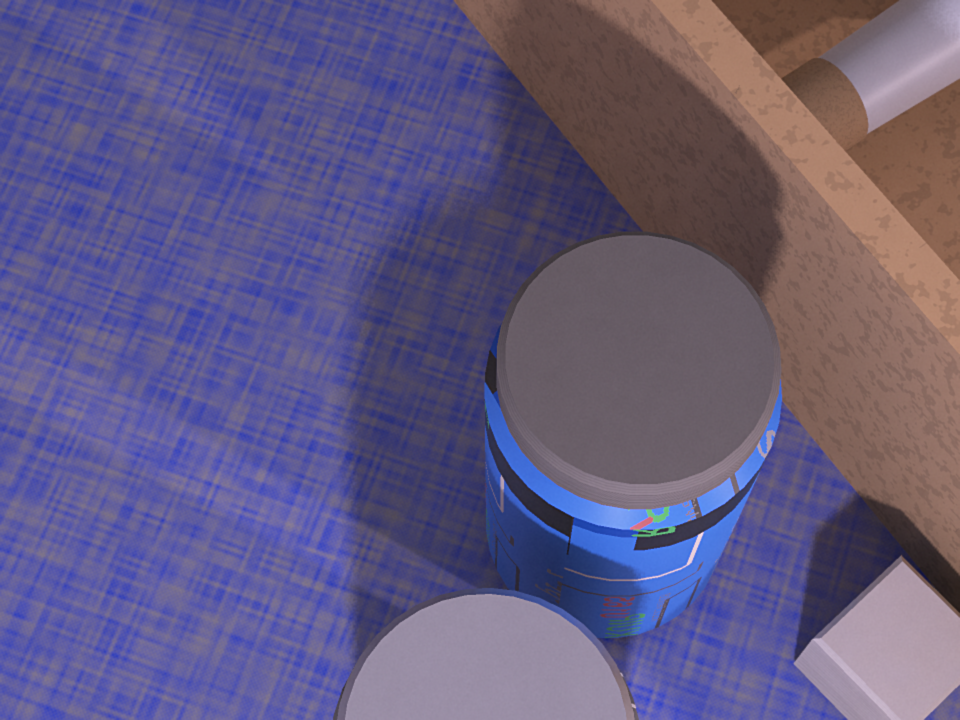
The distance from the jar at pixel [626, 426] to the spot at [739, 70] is eleven centimetres.
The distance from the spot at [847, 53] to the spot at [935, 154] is six centimetres.
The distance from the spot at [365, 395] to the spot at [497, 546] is eight centimetres.
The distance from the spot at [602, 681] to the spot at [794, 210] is fourteen centimetres.
